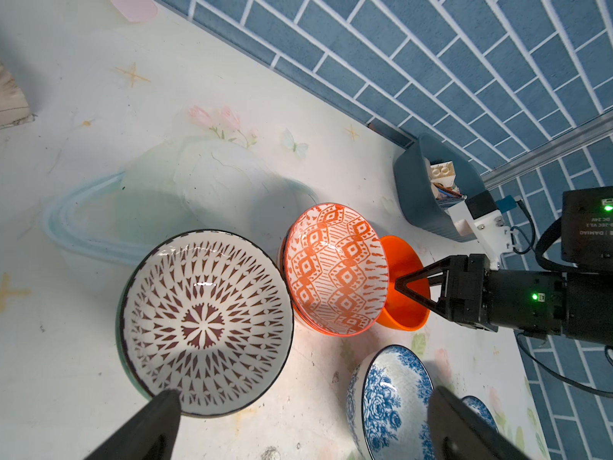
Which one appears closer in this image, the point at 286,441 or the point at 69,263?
the point at 69,263

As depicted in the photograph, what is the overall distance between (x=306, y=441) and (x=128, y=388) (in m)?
0.17

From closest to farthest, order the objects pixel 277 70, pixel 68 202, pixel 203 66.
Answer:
pixel 68 202 → pixel 203 66 → pixel 277 70

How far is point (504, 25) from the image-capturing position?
0.40 metres

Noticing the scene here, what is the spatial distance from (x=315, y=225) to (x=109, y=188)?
187mm

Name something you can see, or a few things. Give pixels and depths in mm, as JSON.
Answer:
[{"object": "lattice bowl", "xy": [205, 322], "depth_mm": 205}]

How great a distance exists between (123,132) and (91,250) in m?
0.11

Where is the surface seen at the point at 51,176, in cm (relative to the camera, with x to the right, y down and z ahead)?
(-20.0, -3.9, 20.1)

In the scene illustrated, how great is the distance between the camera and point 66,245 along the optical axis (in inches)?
7.51

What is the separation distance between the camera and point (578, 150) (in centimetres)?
57.8

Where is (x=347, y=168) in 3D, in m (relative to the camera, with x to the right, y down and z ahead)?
(0.065, -0.092, 0.426)

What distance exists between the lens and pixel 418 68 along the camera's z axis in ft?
1.46

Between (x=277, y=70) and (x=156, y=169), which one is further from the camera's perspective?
(x=277, y=70)

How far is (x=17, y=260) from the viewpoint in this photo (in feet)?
0.57

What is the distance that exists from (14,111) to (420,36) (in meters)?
0.48

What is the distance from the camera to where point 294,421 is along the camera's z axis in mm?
242

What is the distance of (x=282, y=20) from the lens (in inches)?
14.54

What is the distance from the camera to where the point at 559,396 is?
21.16 inches
